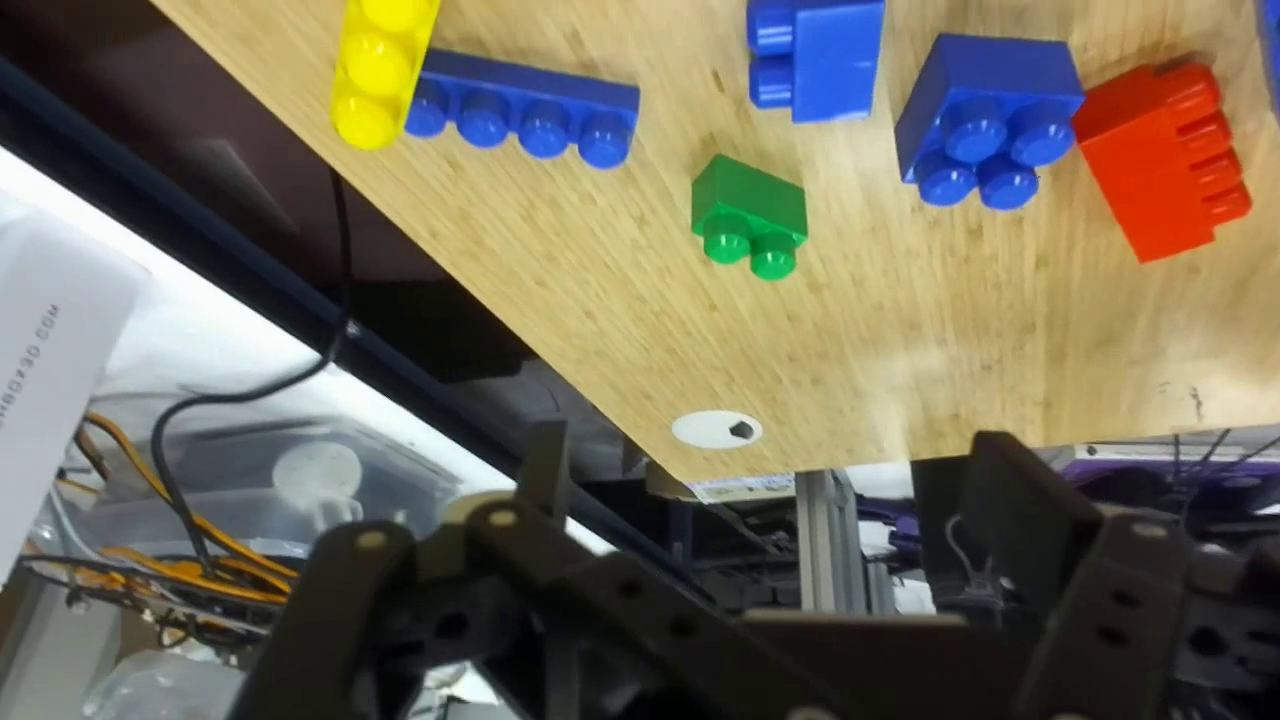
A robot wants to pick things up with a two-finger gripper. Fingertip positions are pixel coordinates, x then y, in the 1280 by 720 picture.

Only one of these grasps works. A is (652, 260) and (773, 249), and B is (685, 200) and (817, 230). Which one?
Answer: B

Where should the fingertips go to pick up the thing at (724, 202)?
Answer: [[684, 197], [815, 235]]

